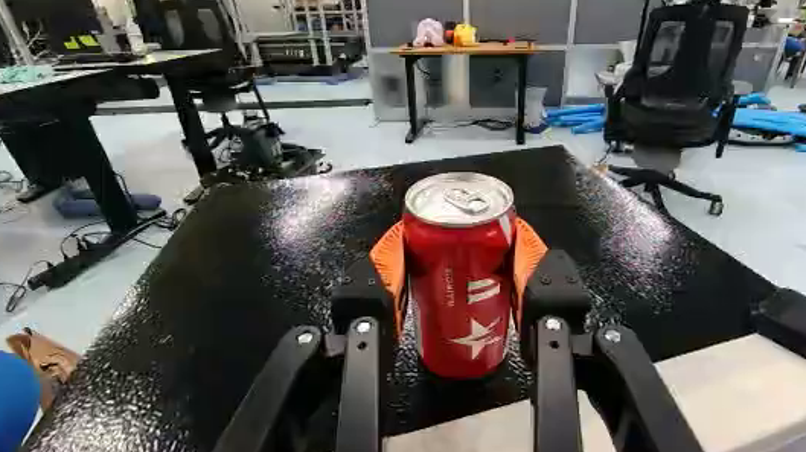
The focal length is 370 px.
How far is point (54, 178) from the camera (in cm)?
251.4
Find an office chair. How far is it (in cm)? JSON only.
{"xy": [684, 72], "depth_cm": 161.0}
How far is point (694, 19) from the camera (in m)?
1.434
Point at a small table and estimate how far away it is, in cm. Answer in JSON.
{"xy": [463, 49], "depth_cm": 249.8}
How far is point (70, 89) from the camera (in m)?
1.306
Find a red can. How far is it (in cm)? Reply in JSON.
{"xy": [460, 279], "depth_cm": 17.1}
